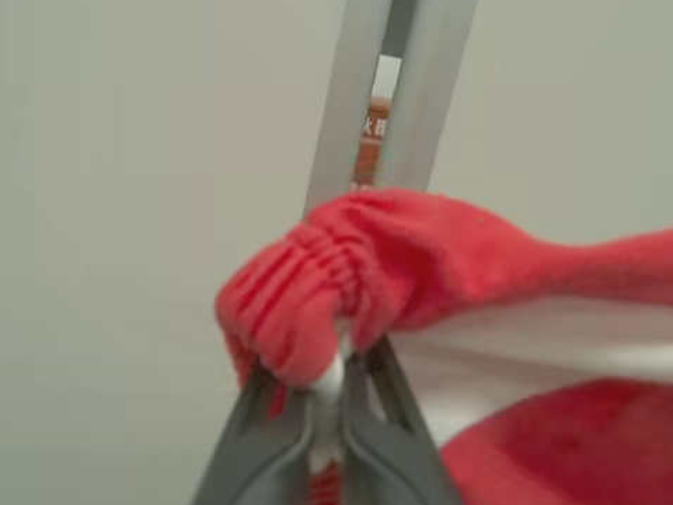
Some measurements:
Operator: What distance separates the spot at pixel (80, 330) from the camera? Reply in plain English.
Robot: The camera depth at the spot at pixel (80, 330) is 46.1 centimetres.
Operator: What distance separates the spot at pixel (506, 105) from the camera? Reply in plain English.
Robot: The camera depth at the spot at pixel (506, 105) is 47.7 centimetres.
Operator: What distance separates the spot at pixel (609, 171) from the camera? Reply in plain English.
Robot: The camera depth at the spot at pixel (609, 171) is 50.8 centimetres.
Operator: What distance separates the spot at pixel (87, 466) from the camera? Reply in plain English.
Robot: The camera depth at the spot at pixel (87, 466) is 49.2 centimetres.
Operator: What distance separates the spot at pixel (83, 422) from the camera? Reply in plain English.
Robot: The camera depth at the spot at pixel (83, 422) is 48.2 centimetres.
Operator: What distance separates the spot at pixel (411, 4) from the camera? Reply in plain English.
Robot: The camera depth at the spot at pixel (411, 4) is 44.9 centimetres.
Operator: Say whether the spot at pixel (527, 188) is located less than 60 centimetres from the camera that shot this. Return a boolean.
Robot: true
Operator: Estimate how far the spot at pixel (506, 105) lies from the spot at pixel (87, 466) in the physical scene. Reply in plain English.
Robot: Measured point to point, the spot at pixel (87, 466) and the spot at pixel (506, 105) are 39.7 centimetres apart.
